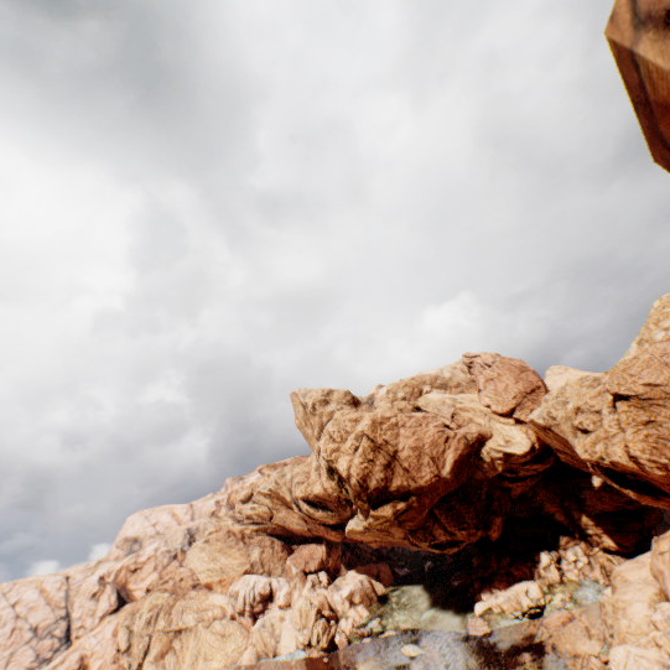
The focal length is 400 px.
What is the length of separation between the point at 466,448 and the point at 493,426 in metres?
8.76

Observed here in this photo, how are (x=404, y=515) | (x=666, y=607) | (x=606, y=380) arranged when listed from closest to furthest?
(x=666, y=607)
(x=606, y=380)
(x=404, y=515)

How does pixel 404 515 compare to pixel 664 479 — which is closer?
pixel 664 479

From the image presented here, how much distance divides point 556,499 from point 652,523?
12.9m

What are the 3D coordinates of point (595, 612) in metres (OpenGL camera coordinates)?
(34.82, -37.12, -54.30)

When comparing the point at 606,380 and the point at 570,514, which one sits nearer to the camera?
the point at 606,380

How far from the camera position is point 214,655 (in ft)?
254

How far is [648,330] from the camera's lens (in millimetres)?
50731

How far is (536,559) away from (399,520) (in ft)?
80.1

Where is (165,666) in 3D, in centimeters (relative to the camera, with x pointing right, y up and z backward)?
(-3416, -6669, -7863)

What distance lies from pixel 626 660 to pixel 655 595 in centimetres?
660

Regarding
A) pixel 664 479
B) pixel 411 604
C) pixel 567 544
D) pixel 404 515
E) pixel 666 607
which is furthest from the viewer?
pixel 411 604

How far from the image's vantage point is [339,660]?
6260 cm

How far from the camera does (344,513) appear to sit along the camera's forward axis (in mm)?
78845

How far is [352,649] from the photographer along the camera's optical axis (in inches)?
2613

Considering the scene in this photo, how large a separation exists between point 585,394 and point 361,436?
101 ft

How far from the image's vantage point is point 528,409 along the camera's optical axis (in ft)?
217

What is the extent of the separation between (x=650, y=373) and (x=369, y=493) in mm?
37750

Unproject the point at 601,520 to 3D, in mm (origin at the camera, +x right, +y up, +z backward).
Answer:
(43577, -30361, -66412)

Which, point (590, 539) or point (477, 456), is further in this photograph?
point (590, 539)

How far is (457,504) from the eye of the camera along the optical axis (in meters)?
64.1

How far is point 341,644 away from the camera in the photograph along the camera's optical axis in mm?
68178

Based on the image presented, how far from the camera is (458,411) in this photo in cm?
6792
